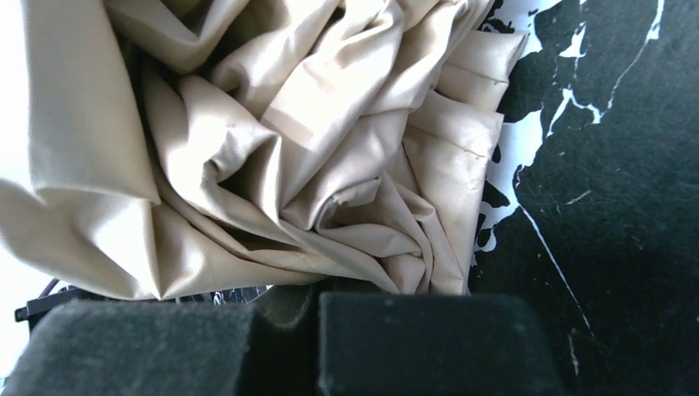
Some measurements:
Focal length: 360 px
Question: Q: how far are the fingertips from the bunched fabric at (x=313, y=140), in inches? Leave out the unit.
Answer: 3.3

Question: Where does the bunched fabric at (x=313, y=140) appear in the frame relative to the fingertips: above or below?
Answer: above

